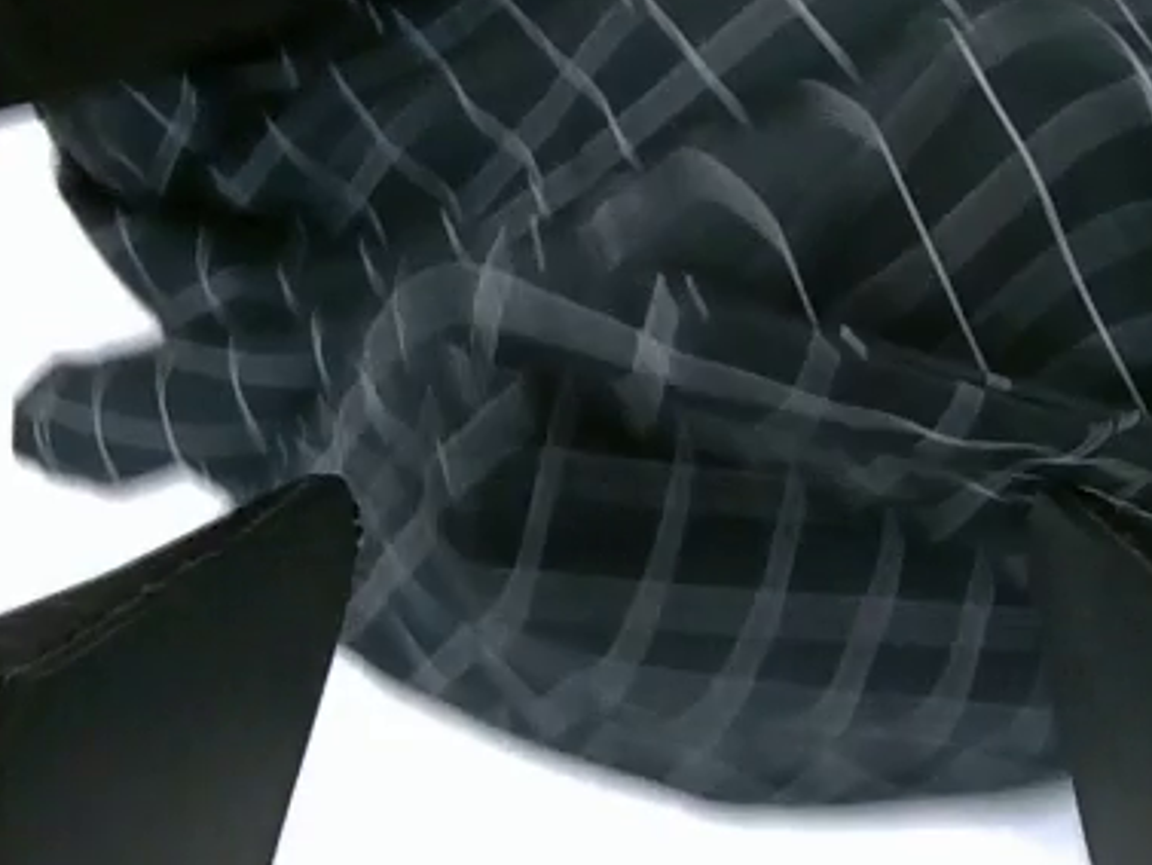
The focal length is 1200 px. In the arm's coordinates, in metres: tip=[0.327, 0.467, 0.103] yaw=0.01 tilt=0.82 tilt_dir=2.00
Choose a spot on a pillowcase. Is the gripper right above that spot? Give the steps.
Pillowcase: pixel (951, 90)
Spot straight below the gripper: (711, 491)
Offset right in the image ≈ 0.028 m
Offset up in the image ≈ 0.050 m
Image right, in the arm's axes = (cos(yaw), sin(yaw)) = (cos(0.01), sin(0.01)) = (1.000, 0.010)
Image up, in the arm's axes = (-sin(yaw), cos(yaw)) = (-0.010, 1.000)
Move = offset right * image right + offset up * image up = 0.028 * (1.000, 0.010) + 0.050 * (-0.010, 1.000) = (0.028, 0.050) m
Target = tip + move = (0.327, 0.467) + (0.028, 0.050) = (0.355, 0.517) m
Length of the move = sqrt(0.028^2 + 0.050^2) = 0.057 m
Lined up (within 0.02 m)? 0.057 >= 0.02, so no
